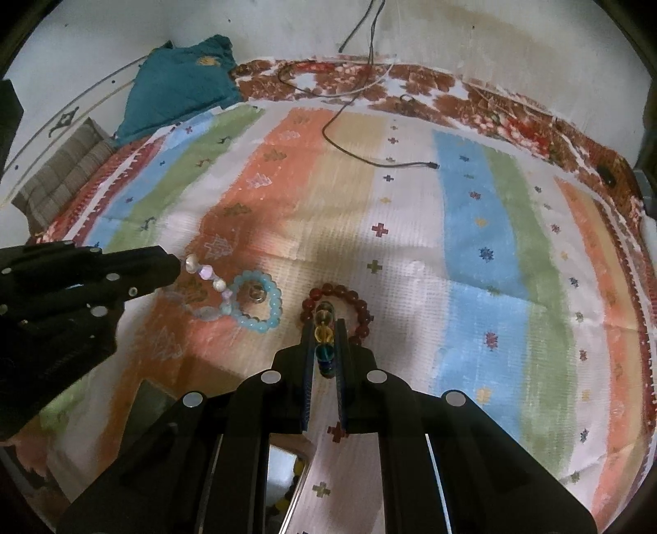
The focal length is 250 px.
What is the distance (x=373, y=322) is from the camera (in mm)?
236

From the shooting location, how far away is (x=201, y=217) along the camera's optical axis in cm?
31.0

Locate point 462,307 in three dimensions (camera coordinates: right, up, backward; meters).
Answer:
(0.138, -0.040, -0.231)

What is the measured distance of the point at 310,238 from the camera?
0.29m

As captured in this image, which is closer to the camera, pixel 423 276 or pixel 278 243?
pixel 423 276

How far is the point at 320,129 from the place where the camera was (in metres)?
0.43

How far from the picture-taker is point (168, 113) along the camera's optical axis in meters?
0.50

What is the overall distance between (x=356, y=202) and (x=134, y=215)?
36.4 centimetres

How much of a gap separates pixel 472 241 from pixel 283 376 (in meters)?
0.29

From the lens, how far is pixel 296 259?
27.8 centimetres

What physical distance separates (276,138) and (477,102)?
1.904ft

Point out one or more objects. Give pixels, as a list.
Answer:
- light blue bracelet (258, 302)
- pale beaded bracelet (206, 272)

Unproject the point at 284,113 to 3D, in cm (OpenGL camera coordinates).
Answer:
(-9.5, 34.2, -47.7)

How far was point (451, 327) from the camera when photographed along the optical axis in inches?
8.79

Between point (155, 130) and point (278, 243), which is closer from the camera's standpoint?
point (278, 243)

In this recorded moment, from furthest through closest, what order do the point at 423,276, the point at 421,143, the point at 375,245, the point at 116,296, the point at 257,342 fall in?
1. the point at 421,143
2. the point at 375,245
3. the point at 423,276
4. the point at 257,342
5. the point at 116,296

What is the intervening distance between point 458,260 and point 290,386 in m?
0.26

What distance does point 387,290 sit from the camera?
252 mm
